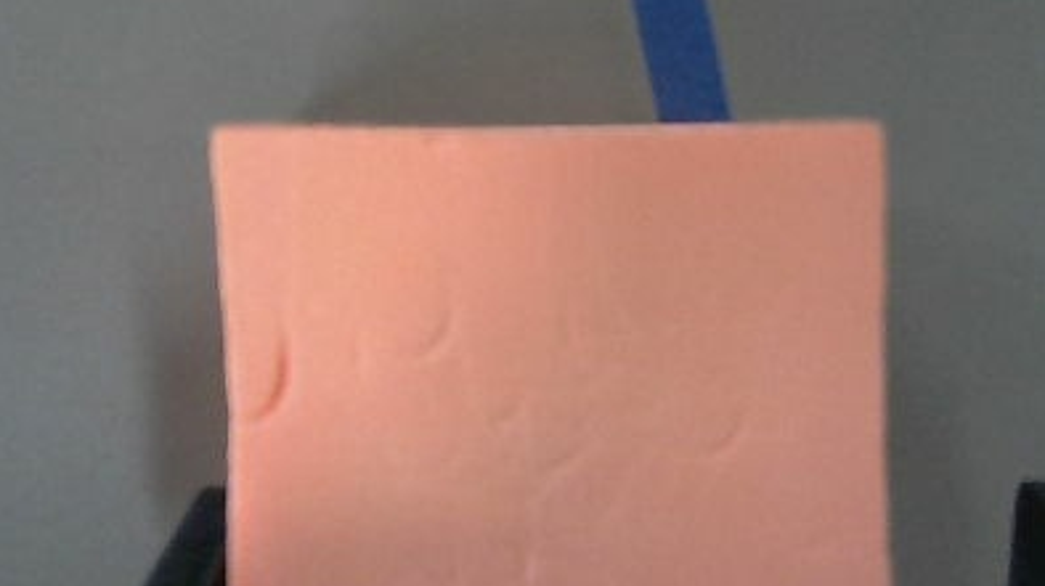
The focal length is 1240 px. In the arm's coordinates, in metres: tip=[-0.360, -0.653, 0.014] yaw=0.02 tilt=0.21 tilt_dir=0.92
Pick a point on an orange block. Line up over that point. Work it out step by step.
Orange block: at (558, 372)
Where the gripper would land: (635, 521)
Offset right in the image ≈ -0.015 m
Offset up in the image ≈ 0.027 m
Image right, in the arm's axes = (cos(yaw), sin(yaw)) = (cos(0.02), sin(0.02)) = (1.000, 0.020)
Image up, in the arm's axes = (-sin(yaw), cos(yaw)) = (-0.020, 1.000)
Move = offset right × image right + offset up × image up = -0.015 × (1.000, 0.020) + 0.027 × (-0.020, 1.000) = (-0.016, 0.027) m
New position = tip + move = (-0.360, -0.653) + (-0.016, 0.027) = (-0.376, -0.626) m
Distance to move = √((-0.016)² + 0.027²) = 0.031 m
Already lined up (within 0.02 m)? 0.031 ≥ 0.02, so no
